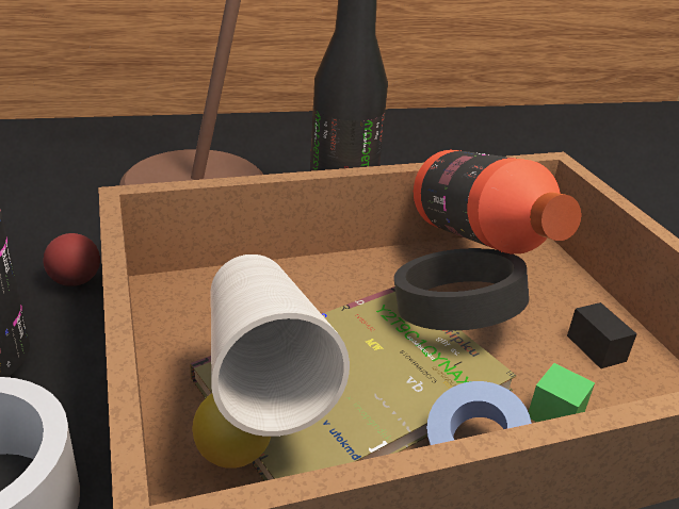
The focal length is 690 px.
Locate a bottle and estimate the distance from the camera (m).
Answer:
(351, 77), 0.531 m

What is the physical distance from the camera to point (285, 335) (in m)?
0.412

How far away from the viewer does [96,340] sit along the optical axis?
48.3cm

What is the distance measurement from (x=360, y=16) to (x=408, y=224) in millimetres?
179

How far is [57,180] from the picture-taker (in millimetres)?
670

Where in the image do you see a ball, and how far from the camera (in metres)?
[71, 259], 0.508 metres

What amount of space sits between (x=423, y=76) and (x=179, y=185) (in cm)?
60.0

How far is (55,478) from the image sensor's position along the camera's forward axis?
0.339 meters

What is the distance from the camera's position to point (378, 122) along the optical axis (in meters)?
0.560

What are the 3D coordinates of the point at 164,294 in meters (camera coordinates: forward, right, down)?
(0.526, -0.132, 0.030)

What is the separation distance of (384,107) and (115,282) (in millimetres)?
262

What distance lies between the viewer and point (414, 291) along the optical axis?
464 millimetres

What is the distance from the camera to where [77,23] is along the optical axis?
869 millimetres

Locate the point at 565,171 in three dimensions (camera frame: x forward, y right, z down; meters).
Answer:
(0.602, 0.199, -0.073)

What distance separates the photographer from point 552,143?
2.729 ft

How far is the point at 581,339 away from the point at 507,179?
133mm
